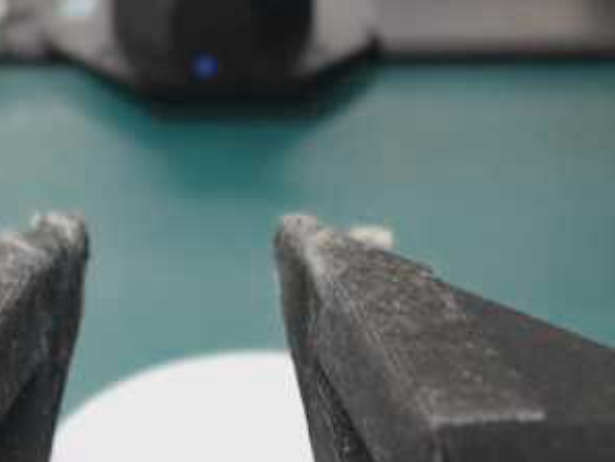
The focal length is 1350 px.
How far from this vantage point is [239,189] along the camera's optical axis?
0.702m

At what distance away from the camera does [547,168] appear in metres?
0.733

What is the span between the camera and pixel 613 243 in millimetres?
675

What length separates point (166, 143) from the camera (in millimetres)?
739

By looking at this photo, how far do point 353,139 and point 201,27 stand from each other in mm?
117

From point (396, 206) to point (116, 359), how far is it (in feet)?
0.608

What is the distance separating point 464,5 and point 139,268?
37.0cm

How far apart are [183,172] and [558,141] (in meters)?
0.210

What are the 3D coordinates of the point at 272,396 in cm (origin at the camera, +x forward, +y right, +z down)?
(49.0, -1.3, 6.0)

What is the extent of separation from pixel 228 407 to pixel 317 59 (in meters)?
0.347

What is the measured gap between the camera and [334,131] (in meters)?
0.759

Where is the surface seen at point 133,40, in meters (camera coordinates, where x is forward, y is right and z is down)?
(0.807, -0.105, -0.115)

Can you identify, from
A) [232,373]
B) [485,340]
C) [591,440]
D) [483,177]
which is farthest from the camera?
[483,177]

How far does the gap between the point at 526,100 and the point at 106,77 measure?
24.7cm

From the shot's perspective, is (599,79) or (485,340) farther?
(599,79)

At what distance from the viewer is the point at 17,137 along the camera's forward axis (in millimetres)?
736

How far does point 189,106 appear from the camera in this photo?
0.775 m

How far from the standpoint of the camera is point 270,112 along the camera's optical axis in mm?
775

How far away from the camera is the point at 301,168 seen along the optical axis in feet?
2.367

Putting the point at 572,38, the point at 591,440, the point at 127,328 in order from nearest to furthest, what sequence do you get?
the point at 591,440
the point at 127,328
the point at 572,38

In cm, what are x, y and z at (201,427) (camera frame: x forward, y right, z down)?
(48.8, -3.8, 7.1)

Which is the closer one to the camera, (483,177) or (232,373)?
(232,373)
